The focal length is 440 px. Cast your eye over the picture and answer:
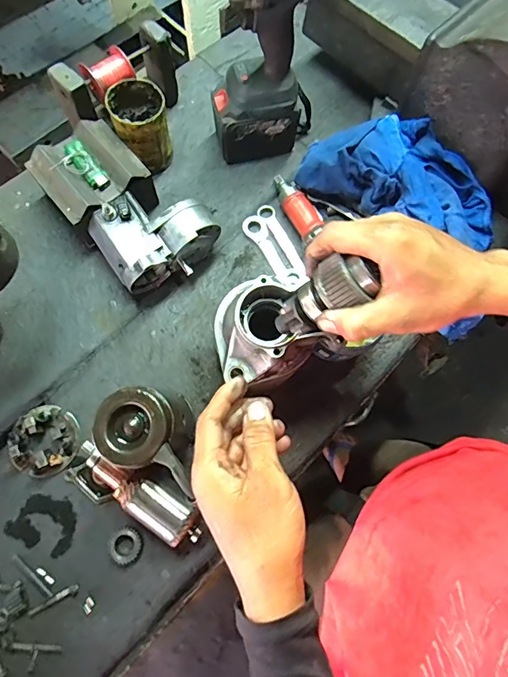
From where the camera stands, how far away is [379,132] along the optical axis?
1.826 ft

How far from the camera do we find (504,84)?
1.489 ft

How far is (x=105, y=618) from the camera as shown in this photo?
52.2 cm

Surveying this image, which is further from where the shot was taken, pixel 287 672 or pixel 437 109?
pixel 437 109

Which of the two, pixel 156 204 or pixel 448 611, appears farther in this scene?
pixel 156 204

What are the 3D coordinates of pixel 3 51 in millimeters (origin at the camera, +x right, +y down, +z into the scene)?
(-735, -847, 1199)

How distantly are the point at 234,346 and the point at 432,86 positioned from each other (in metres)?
0.44

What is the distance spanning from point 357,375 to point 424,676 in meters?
0.34

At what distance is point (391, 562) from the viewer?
0.37 m

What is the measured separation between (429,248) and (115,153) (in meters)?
0.43

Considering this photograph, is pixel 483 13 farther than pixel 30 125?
No

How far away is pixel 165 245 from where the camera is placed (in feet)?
1.76

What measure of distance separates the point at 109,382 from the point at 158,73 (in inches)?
17.53

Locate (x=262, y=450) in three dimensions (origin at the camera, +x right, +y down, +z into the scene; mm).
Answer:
(6, 78, 322)

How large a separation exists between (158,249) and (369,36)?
0.43m

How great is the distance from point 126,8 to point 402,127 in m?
0.84

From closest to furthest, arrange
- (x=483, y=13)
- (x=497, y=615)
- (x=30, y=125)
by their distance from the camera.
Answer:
(x=497, y=615), (x=483, y=13), (x=30, y=125)

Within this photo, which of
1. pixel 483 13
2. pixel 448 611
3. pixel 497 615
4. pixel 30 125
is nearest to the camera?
pixel 497 615

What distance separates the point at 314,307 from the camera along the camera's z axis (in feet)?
1.11

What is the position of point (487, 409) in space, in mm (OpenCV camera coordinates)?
(757, 219, 1430)

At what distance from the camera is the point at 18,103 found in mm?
849

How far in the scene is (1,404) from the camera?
56.8 centimetres

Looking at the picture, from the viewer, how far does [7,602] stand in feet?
1.70
